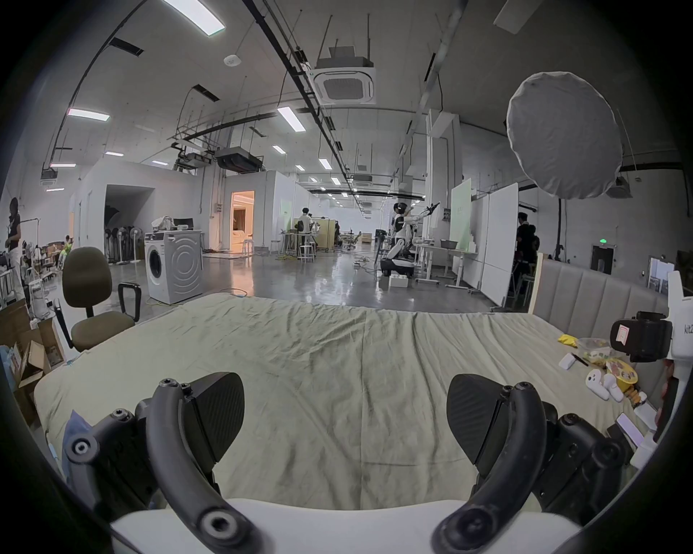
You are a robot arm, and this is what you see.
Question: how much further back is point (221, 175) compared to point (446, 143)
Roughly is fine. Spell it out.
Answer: one hundred eighteen centimetres

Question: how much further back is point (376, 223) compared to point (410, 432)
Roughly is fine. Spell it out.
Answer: six hundred sixty-eight centimetres

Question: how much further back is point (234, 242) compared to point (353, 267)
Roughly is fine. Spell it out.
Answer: one hundred seventy-three centimetres

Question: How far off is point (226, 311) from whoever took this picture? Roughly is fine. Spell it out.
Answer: eighty-four centimetres

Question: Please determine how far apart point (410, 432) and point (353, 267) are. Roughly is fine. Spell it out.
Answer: four hundred eighty-two centimetres

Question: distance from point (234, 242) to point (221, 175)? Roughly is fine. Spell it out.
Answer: two hundred sixty-six centimetres

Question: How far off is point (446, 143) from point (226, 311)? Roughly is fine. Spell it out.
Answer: six hundred ninety-six centimetres

